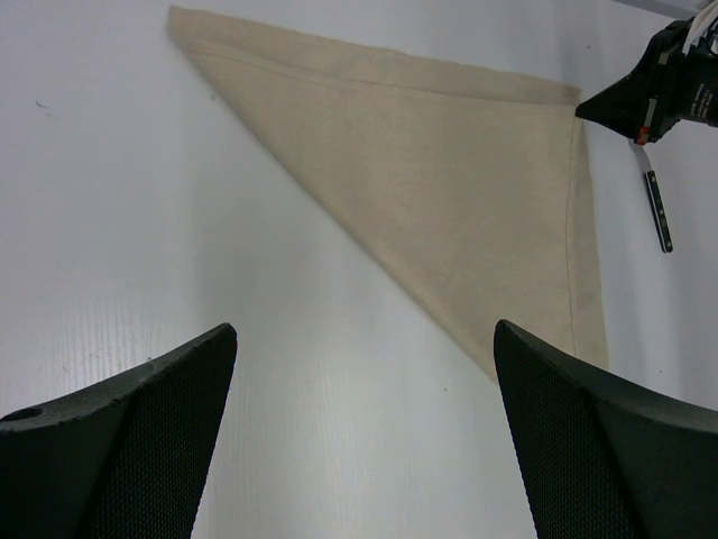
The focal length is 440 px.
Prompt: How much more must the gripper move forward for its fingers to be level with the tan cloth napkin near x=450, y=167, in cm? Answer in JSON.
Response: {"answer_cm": 31.1}

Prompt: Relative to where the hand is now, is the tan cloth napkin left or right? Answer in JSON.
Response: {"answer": "right"}

